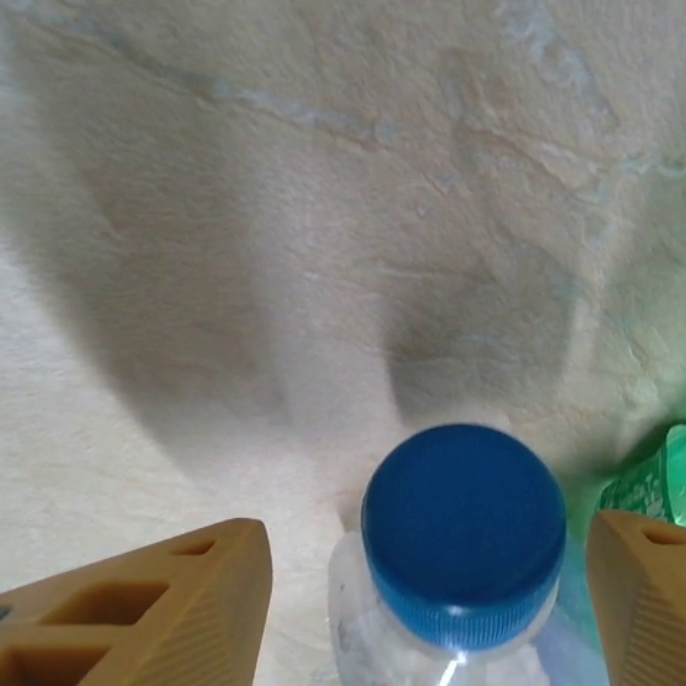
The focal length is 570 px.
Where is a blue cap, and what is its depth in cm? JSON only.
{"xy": [464, 518], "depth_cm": 8.0}
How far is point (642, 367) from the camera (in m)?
0.12
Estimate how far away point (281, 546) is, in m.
0.14
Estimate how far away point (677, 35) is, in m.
0.07
